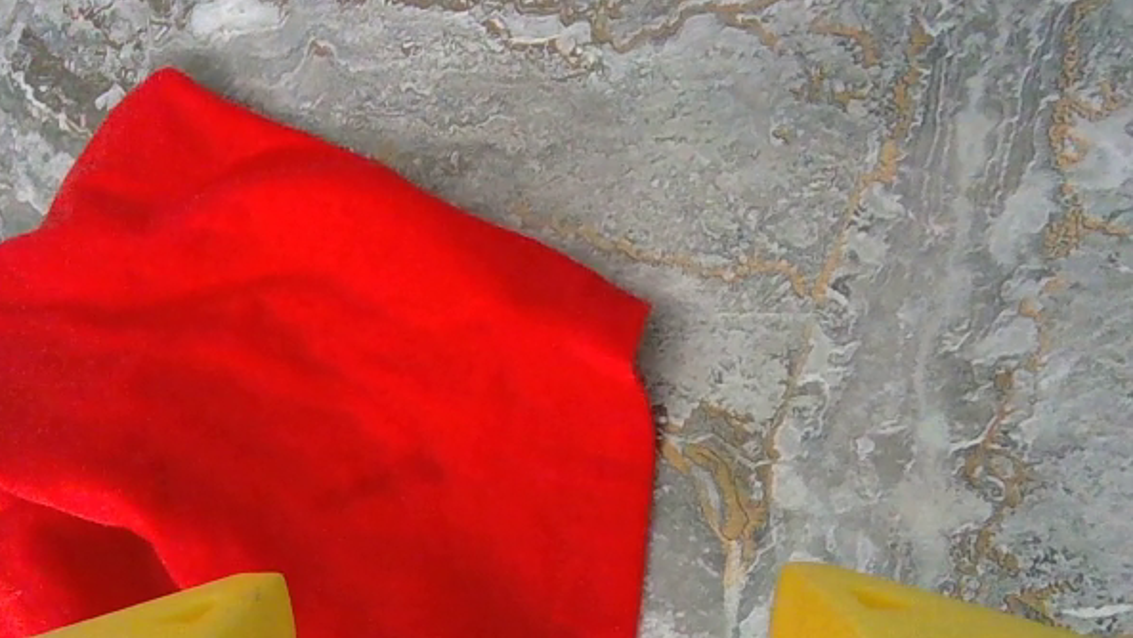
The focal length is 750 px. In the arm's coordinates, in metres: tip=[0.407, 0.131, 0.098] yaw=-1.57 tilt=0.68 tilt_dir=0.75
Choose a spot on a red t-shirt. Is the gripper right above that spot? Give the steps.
Red t-shirt: pixel (314, 457)
Where the gripper would land: (707, 491)
Gap right in the picture ≈ -0.097 m
Gap up in the picture ≈ 0.005 m
Picture right, in the arm's axes = (cos(yaw), sin(yaw)) = (cos(-1.57), sin(-1.57)) = (0.001, -1.000)
Picture up, in the arm's axes = (-sin(yaw), cos(yaw)) = (1.000, 0.001)
Move = gap right × picture right + gap up × picture up = -0.097 × (0.001, -1.000) + 0.005 × (1.000, 0.001) = (0.005, 0.097) m
New position = tip + move = (0.407, 0.131) + (0.005, 0.097) = (0.412, 0.228) m
Length of the move = √(0.005² + 0.097²) = 0.097 m
Lined up (within 0.02 m)? 0.097 ≥ 0.02, so no
